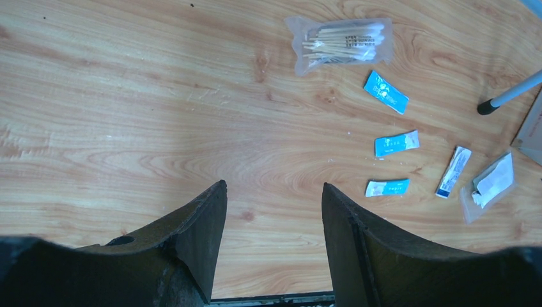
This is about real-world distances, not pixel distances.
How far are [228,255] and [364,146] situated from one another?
0.221m

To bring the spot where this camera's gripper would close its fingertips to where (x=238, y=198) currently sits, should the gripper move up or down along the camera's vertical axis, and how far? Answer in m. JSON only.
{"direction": "down", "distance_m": 0.031}

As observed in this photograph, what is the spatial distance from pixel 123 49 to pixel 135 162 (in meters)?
0.104

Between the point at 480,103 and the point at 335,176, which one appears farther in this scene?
the point at 480,103

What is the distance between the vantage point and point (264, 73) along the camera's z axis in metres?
0.291

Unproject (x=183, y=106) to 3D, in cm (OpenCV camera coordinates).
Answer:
(-9.1, -4.9, 27.1)

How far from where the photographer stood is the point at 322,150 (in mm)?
342

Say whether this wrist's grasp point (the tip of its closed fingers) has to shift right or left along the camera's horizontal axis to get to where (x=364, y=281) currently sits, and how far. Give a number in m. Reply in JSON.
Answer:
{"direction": "right", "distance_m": 0.027}

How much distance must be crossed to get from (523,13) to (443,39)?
156 mm

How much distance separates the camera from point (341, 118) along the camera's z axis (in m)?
0.339

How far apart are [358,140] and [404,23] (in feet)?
0.501

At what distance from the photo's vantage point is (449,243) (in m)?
0.492

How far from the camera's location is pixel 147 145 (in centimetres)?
26.8

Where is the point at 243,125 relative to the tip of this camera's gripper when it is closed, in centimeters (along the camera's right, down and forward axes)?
(-3.3, -5.1, 14.8)

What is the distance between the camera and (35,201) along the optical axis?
9.71 inches

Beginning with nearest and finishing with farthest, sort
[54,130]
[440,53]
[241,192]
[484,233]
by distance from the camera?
1. [54,130]
2. [241,192]
3. [440,53]
4. [484,233]

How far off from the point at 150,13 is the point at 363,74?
23.7cm

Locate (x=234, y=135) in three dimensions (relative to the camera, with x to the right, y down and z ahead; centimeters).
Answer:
(-4.5, -2.2, 29.7)

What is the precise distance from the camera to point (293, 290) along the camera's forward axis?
1.269 ft

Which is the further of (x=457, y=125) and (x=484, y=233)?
(x=484, y=233)

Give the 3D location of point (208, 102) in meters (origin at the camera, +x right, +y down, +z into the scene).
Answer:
(-0.068, -0.054, 0.278)

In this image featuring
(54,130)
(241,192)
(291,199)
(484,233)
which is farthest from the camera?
(484,233)

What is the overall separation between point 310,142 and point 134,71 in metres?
0.199

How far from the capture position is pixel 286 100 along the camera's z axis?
0.307 m

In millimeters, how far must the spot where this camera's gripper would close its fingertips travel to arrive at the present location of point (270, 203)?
191

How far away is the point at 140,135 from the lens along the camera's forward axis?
26.3 centimetres

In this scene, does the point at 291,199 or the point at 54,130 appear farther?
the point at 291,199
